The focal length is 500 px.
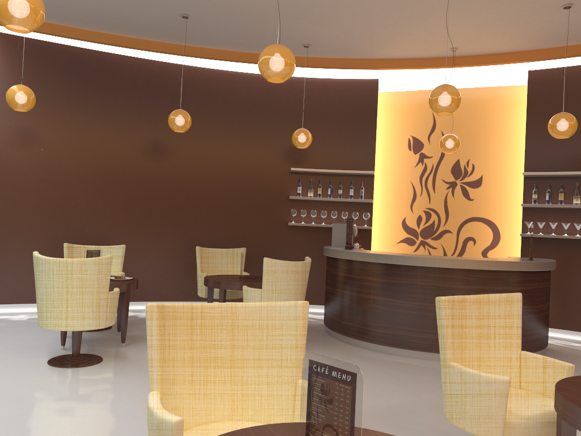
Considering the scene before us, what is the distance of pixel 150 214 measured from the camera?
25.3 feet

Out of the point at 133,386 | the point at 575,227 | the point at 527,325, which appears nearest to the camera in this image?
the point at 133,386

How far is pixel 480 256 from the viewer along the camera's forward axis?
8.22 m

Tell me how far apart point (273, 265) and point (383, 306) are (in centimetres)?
134

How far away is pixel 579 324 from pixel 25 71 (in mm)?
8406

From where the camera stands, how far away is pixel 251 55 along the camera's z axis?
776 cm

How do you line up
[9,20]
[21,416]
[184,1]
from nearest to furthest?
[9,20], [21,416], [184,1]

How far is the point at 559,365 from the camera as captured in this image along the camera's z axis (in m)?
2.80

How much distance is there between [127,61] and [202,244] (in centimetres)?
299

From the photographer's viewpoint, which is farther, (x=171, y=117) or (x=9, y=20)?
(x=171, y=117)

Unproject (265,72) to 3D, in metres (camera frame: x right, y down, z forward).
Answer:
(-0.20, -1.13, 3.91)

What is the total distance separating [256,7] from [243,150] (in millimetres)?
2481

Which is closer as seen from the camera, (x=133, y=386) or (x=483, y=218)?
(x=133, y=386)

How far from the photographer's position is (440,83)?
8482mm

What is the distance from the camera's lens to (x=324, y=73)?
8.23 meters

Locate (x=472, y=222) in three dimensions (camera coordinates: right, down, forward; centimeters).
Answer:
(299, 8, 828)

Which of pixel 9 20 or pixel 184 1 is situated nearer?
pixel 9 20

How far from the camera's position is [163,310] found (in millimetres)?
2085

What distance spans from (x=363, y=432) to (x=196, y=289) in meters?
6.49

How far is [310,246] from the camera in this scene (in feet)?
26.8

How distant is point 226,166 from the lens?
317 inches

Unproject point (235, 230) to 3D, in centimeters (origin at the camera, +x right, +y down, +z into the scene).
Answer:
(-88, 20, 807)

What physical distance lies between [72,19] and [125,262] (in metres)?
3.47
